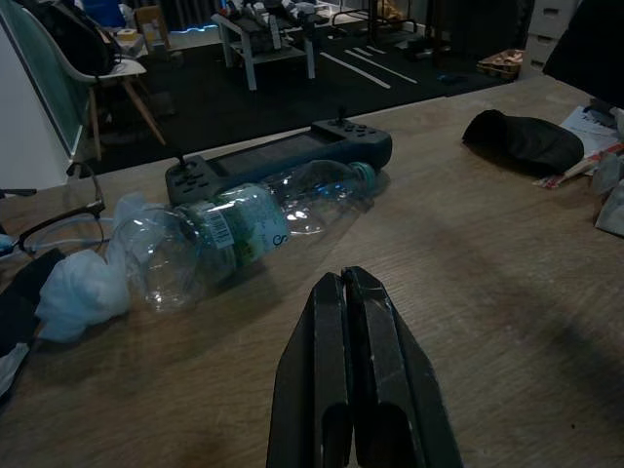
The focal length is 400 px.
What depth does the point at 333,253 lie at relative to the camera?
0.959ft

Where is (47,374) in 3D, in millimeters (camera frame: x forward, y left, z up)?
(223, 151, -80)

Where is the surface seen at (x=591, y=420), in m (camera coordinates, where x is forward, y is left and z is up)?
(0.183, -0.127, -0.086)

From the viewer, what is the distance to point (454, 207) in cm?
33.3

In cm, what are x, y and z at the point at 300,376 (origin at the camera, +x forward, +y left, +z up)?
(7.1, 0.3, -2.6)

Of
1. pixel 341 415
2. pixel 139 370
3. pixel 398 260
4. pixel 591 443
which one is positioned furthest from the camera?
pixel 398 260

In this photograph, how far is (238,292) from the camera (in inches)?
10.51

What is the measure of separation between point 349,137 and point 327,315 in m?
0.30

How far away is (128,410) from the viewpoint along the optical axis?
20.2 centimetres

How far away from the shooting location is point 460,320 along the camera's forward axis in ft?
0.77

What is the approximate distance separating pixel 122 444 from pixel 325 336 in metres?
0.17

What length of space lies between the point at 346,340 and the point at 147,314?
21.3 centimetres

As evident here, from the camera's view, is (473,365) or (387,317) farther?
(473,365)

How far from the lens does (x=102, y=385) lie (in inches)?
8.46

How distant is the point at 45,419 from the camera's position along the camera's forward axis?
7.94 inches

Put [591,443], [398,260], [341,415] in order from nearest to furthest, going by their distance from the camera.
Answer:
1. [341,415]
2. [591,443]
3. [398,260]

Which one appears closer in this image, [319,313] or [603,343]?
[319,313]

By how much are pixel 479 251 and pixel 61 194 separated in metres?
0.38

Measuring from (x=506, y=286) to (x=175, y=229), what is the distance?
211mm

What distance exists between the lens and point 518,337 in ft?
0.73

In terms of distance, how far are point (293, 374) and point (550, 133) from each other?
42.0 cm

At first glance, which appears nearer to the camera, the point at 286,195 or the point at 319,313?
the point at 319,313

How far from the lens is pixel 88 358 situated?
9.04 inches
